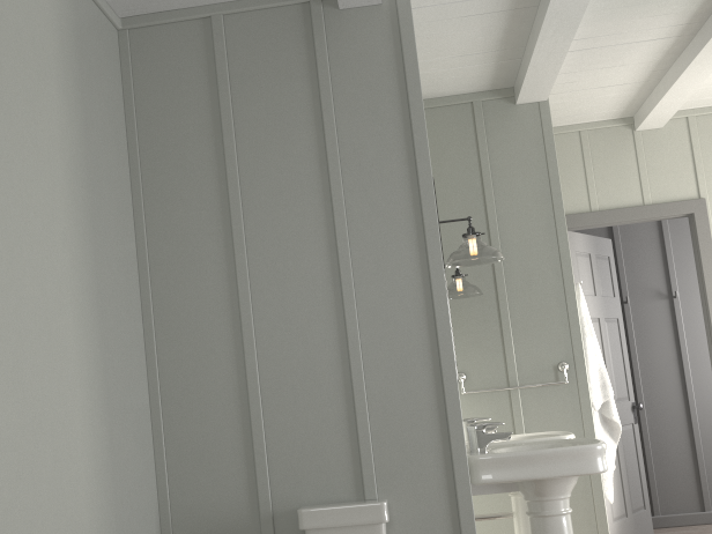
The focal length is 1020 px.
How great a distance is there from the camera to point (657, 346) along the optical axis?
785 centimetres

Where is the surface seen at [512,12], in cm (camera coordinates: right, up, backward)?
(69, 113, -459)

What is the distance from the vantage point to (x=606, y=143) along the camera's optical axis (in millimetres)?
6738

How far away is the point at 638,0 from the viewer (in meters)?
4.65

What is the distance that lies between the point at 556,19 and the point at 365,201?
1.27 meters

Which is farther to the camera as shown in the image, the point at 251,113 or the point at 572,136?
the point at 572,136

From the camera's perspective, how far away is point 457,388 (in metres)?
3.83

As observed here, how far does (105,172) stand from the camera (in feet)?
12.1

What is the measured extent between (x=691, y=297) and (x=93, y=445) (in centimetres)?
579

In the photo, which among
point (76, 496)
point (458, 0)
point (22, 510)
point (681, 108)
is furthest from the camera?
point (681, 108)

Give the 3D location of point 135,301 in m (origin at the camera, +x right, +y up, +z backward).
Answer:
(-0.85, -0.13, -3.88)

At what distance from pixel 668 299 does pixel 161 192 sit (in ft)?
16.4

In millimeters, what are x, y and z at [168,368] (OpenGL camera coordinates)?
(-729, -392, -3917)

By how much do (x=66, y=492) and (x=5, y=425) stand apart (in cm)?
45

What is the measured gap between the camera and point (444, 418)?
12.6ft

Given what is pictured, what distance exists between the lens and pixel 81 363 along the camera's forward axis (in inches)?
124

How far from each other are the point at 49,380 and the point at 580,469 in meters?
2.09

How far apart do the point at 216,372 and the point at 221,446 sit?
0.93 feet

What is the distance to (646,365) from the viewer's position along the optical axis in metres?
7.83

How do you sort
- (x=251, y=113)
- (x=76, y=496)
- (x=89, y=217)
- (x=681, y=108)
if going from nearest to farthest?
(x=76, y=496) < (x=89, y=217) < (x=251, y=113) < (x=681, y=108)

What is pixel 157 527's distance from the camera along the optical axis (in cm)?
380

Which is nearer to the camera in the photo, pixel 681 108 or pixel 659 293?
pixel 681 108
